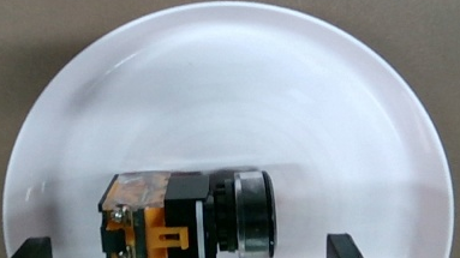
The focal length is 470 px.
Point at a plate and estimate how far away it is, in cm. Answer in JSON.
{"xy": [221, 84], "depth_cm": 19.6}
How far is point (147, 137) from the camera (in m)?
0.200
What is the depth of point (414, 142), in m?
0.191
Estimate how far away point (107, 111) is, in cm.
19.8
